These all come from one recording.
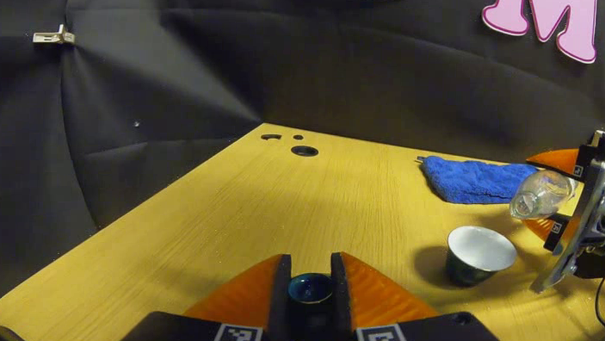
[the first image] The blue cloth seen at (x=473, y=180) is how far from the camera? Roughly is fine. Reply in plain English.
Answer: It's roughly 44 cm from the lens.
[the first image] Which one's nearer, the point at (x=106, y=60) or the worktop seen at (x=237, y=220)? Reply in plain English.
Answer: The worktop seen at (x=237, y=220) is closer.
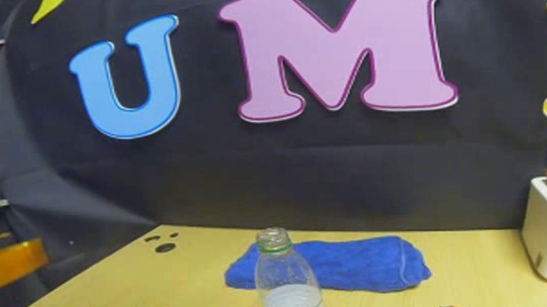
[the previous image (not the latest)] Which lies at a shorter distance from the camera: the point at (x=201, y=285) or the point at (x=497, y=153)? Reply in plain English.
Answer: The point at (x=201, y=285) is closer to the camera.
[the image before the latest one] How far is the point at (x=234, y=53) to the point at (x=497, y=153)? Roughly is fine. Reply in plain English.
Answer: ~71 cm
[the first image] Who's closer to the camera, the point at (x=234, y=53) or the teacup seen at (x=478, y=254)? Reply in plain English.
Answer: It's the teacup seen at (x=478, y=254).
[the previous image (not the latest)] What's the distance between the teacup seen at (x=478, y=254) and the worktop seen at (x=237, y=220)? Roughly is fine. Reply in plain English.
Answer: Looks like 28 cm.
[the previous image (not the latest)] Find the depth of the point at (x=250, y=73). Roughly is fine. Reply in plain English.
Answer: About 61 cm from the camera.
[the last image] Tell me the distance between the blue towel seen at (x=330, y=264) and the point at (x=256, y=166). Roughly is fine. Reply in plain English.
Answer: Estimated: 26 cm.
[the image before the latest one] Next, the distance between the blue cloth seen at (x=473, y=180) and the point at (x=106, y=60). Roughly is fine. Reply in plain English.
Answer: Close to 82 cm.
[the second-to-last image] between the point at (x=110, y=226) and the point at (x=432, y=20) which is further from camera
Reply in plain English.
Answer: The more distant is the point at (x=432, y=20).
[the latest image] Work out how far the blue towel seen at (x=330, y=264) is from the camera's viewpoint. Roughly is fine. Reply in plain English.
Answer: 52 cm.
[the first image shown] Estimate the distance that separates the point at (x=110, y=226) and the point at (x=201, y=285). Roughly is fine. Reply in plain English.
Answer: Roughly 14 cm in a straight line.
